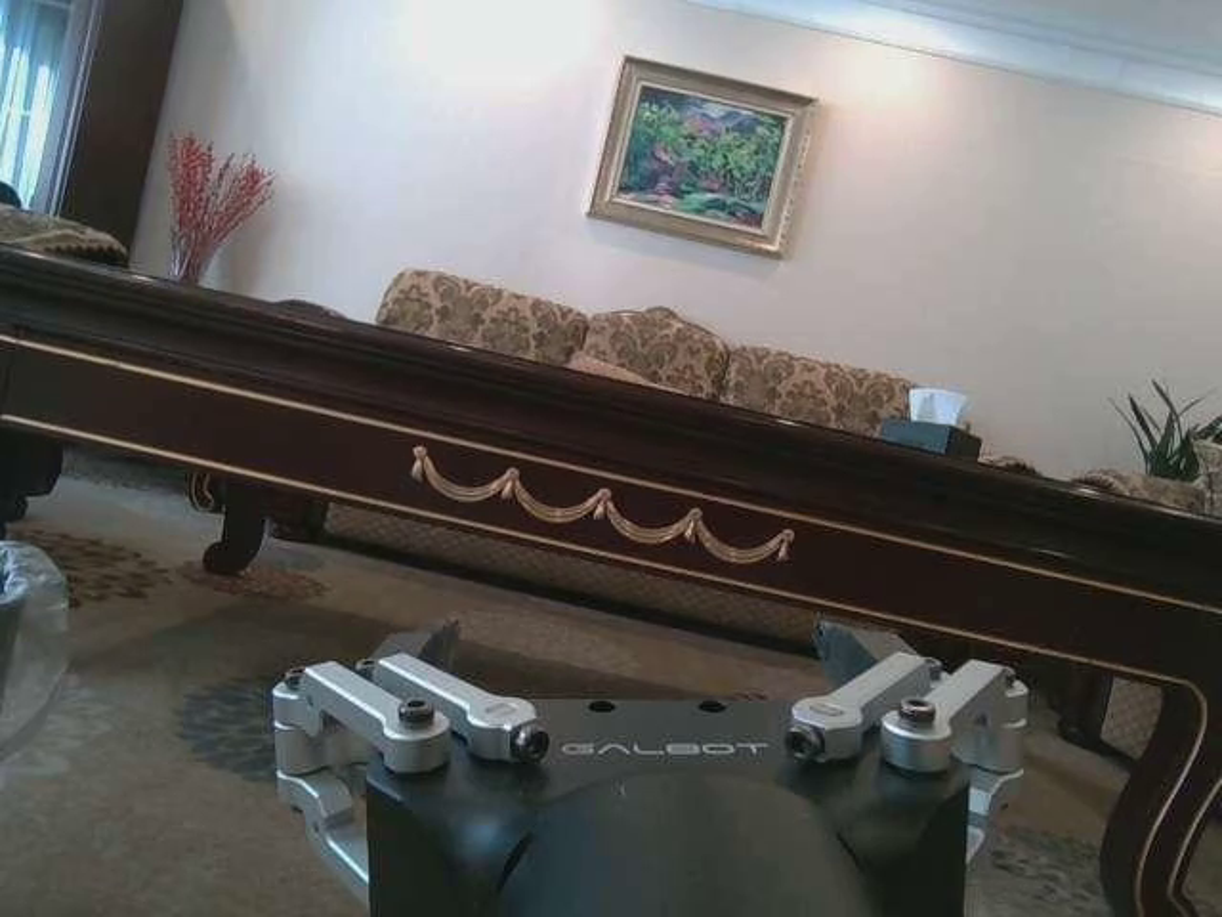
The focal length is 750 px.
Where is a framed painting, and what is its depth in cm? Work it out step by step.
Position in the image: (695, 151)
Edges: (605, 135), (800, 180)
Size in the image = √((800 − 605)² + (180 − 135)²) = 200 px
True size ≈ 81.7 cm
Distance = focal length × true size / size in the image = 750 × 81.7 / 200 = 306.4 cm
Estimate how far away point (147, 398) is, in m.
0.89
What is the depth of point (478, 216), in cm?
306.8
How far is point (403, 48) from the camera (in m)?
3.07
